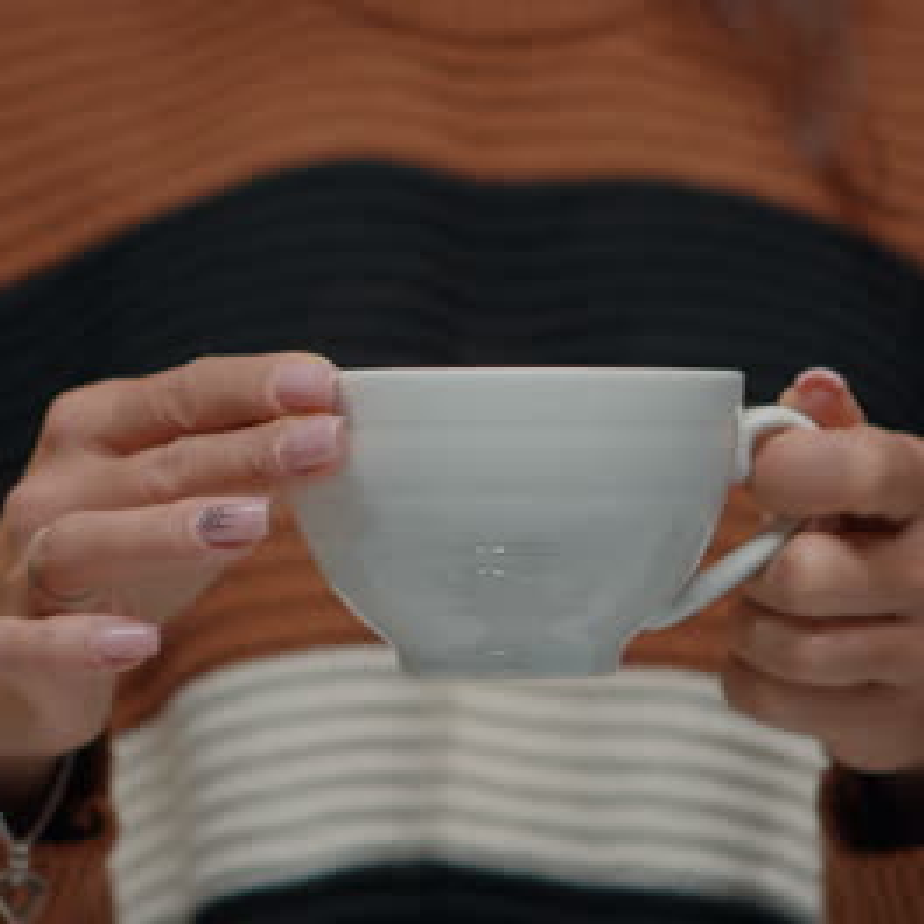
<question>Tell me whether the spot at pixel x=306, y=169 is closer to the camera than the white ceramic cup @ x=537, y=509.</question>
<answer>no</answer>
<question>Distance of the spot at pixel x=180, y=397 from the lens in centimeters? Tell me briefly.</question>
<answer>Roughly 80 cm from the viewpoint.</answer>
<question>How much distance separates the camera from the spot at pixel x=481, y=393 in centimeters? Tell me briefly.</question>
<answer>The camera is 73 cm from the spot at pixel x=481, y=393.</answer>
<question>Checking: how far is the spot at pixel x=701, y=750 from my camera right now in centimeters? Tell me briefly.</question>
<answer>Roughly 104 cm.</answer>
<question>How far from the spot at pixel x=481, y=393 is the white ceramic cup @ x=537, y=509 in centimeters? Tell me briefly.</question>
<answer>Close to 3 cm.</answer>
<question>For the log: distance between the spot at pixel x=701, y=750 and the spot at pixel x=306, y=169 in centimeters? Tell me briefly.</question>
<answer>The distance is about 24 cm.</answer>
